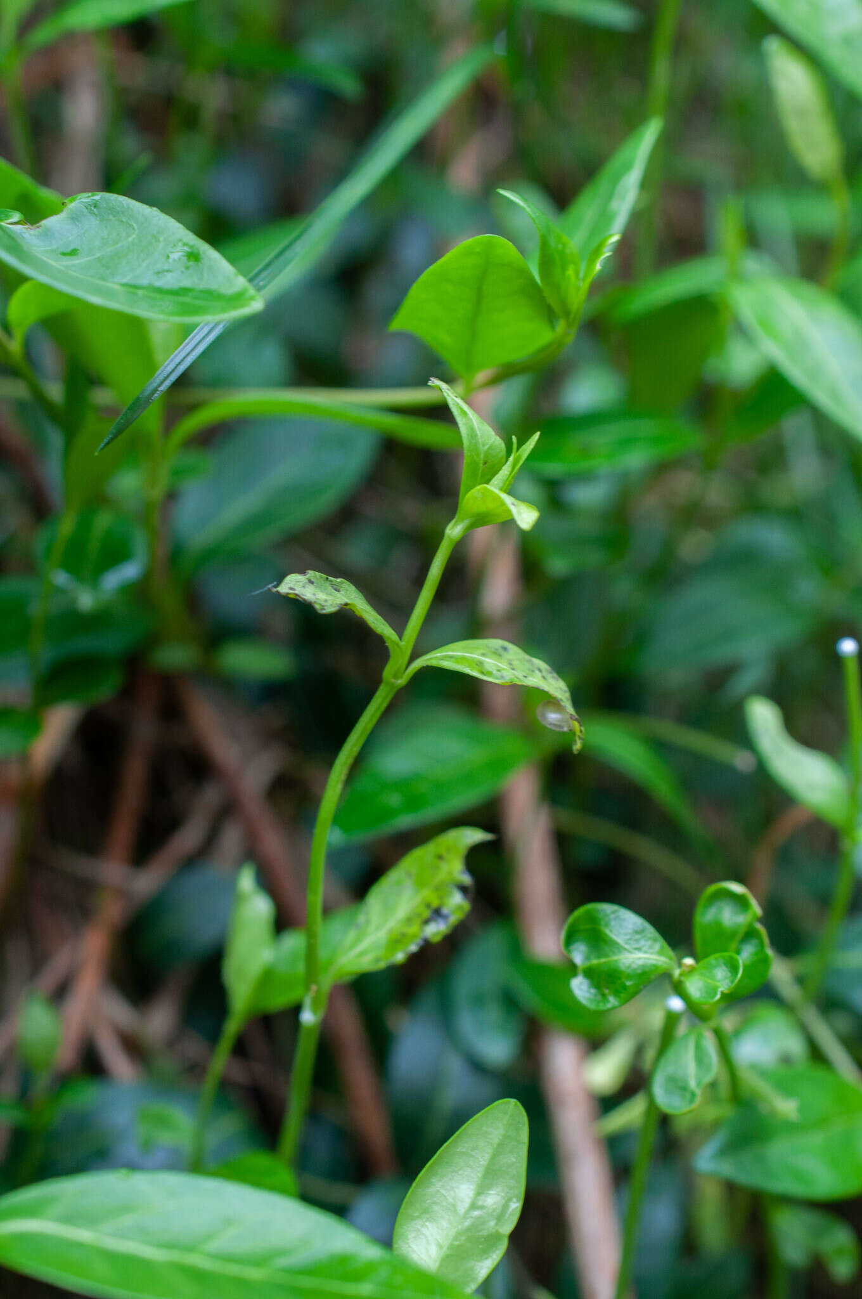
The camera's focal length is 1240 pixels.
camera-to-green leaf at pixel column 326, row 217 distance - 26.4 centimetres
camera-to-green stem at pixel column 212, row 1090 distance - 26.3 centimetres
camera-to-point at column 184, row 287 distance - 20.1 centimetres
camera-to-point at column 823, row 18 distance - 30.6 centimetres
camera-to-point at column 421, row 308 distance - 24.0 centimetres
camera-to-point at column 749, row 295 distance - 30.1 centimetres
